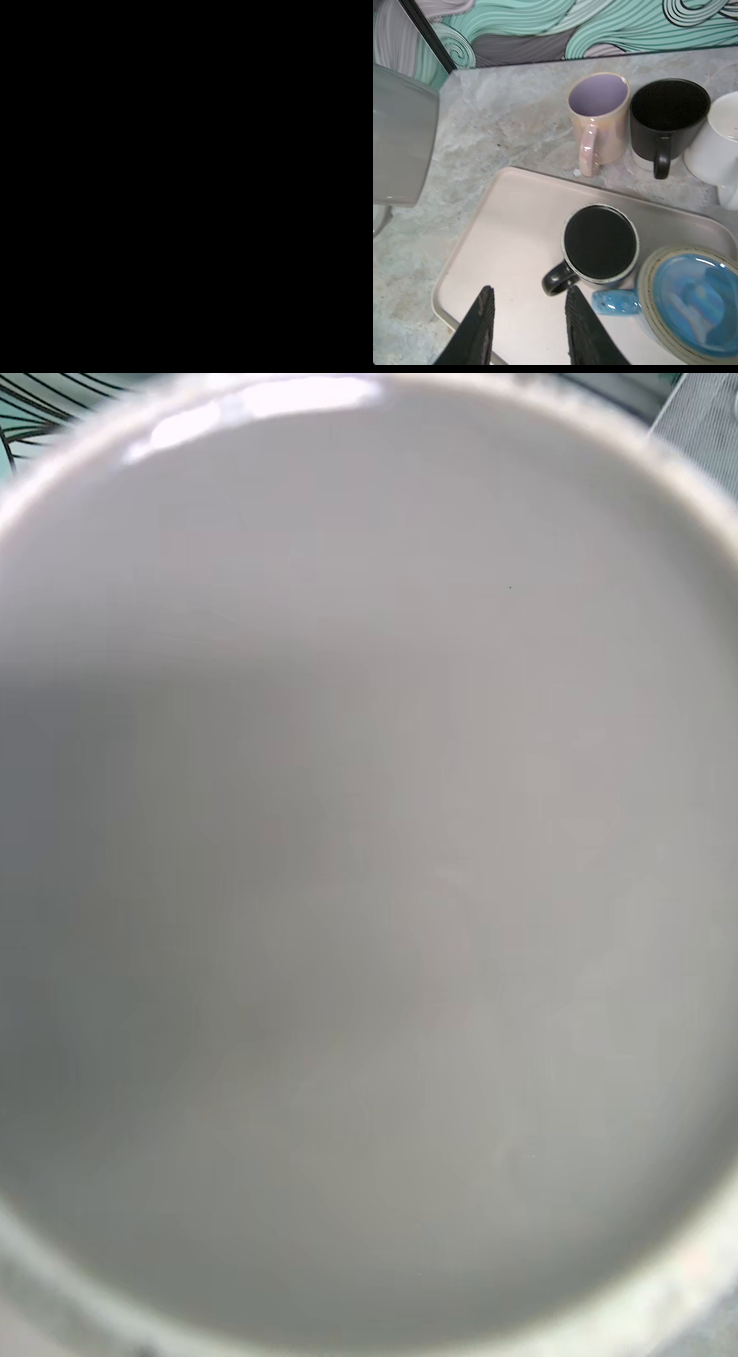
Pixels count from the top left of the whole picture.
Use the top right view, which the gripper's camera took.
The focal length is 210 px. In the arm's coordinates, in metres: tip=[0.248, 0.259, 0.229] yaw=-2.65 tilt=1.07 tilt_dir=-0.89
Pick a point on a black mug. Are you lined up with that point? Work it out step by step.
Black mug: pixel (600, 242)
Spot straight below the gripper: (582, 315)
Error right in the image ~ 0.037 m
Error up in the image ~ 0.059 m
Image right, in the arm's axes = (cos(yaw), sin(yaw)) = (cos(-2.65), sin(-2.65)) = (-0.882, -0.472)
Image up, in the arm's axes = (-sin(yaw), cos(yaw)) = (0.472, -0.882)
Move = error right * image right + error up * image up = 0.037 * (-0.882, -0.472) + 0.059 * (0.472, -0.882) = (-0.005, -0.070) m
New position = tip + move = (0.248, 0.259) + (-0.005, -0.070) = (0.243, 0.189) m
Distance to move = sqrt((-0.005)**2 + (-0.070)**2) = 0.070 m
Lined up (within 0.02 m)? 0.070 >= 0.02, so no
